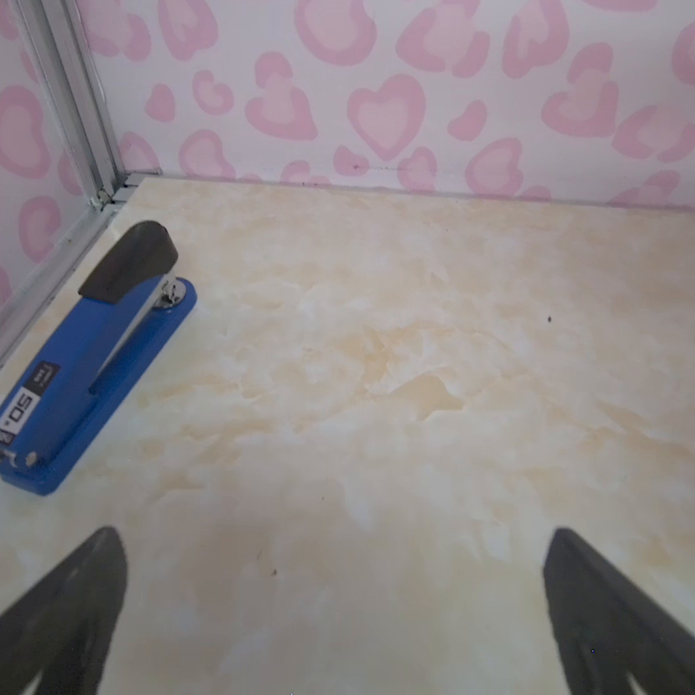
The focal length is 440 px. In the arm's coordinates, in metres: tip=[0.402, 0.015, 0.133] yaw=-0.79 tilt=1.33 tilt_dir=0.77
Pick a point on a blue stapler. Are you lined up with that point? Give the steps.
Blue stapler: at (83, 372)
Going straight down, the gripper lands at: (322, 683)
Error right in the picture ≈ -0.131 m
Error up in the picture ≈ 0.117 m
Picture right, in the arm's axes = (cos(yaw), sin(yaw)) = (cos(-0.79), sin(-0.79)) = (0.704, -0.710)
Picture up, in the arm's axes = (-sin(yaw), cos(yaw)) = (0.710, 0.704)
Move = error right · picture right + error up · picture up = -0.131 · (0.704, -0.710) + 0.117 · (0.710, 0.704) = (-0.009, 0.175) m
Goal = tip + move = (0.402, 0.015) + (-0.009, 0.175) = (0.393, 0.190) m
Distance to move = √((-0.009)² + 0.175²) = 0.175 m
Lined up (within 0.02 m)? 0.175 ≥ 0.02, so no
